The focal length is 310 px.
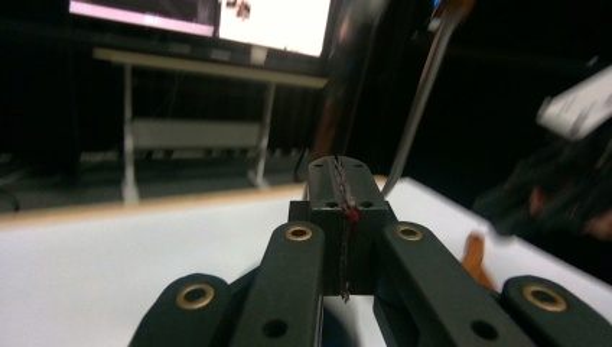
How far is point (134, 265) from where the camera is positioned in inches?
13.24

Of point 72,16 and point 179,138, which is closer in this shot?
point 72,16

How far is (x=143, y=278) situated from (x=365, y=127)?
1.44 meters

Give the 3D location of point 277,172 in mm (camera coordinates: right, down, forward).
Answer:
(-205, -8, 2275)

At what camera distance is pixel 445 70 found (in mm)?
1344

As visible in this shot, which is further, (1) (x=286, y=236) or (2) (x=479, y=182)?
(2) (x=479, y=182)

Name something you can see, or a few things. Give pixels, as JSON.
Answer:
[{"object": "hanging handle", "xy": [425, 87]}]

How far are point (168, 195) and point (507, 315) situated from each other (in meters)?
1.84

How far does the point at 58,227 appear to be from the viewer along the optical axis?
36.7cm

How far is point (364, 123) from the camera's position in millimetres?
1635

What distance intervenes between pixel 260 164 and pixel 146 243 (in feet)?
5.53

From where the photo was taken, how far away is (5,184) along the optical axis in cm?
150.1

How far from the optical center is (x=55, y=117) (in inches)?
54.59

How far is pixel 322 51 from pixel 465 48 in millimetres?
842

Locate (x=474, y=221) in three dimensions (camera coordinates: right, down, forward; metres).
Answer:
(0.333, 0.095, 0.618)

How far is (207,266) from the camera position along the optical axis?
356mm

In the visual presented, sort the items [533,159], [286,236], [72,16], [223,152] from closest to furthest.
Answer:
[286,236]
[533,159]
[72,16]
[223,152]

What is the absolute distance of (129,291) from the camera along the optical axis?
11.92 inches
